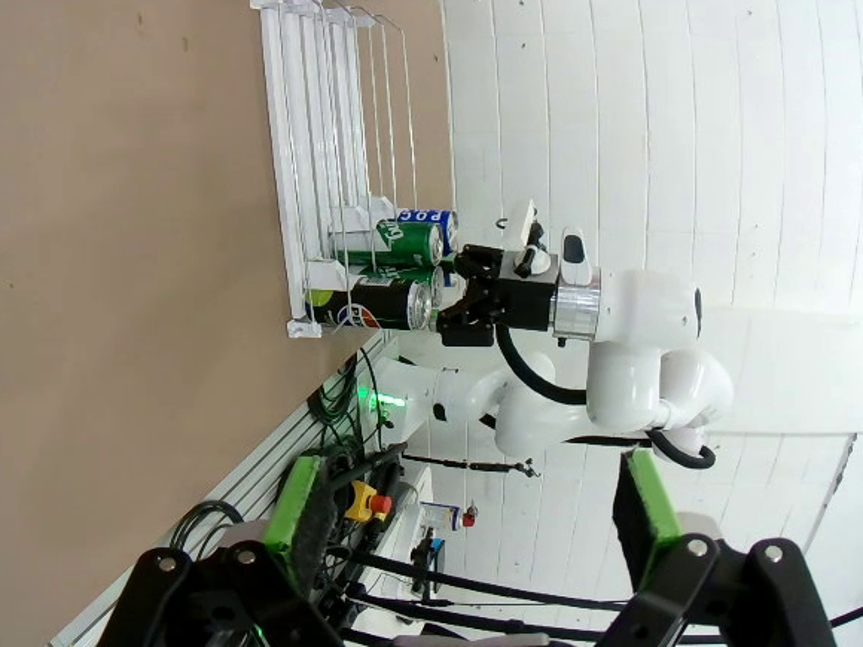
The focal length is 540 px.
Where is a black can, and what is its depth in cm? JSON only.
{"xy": [390, 304], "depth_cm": 56.2}
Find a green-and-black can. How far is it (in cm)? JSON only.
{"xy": [400, 244], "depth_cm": 62.3}
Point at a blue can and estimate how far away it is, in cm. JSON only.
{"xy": [447, 219], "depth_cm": 67.3}
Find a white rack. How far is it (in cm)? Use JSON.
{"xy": [317, 37], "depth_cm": 59.5}
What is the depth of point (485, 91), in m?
1.969
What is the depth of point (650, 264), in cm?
187.8
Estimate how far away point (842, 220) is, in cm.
154.3
